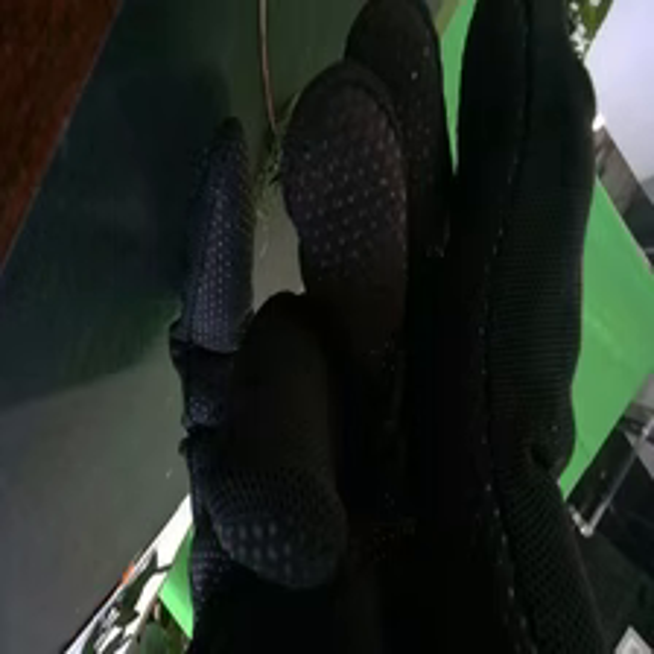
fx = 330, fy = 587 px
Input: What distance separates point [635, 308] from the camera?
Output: 1.244m
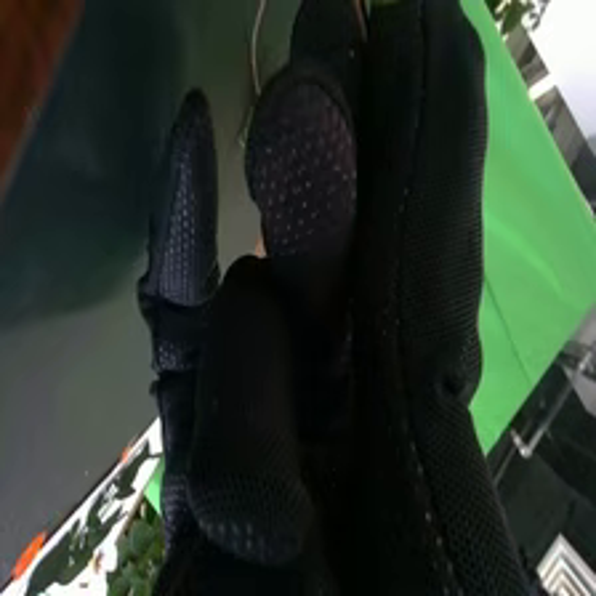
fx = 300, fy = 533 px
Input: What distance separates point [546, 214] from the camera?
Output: 1.227m
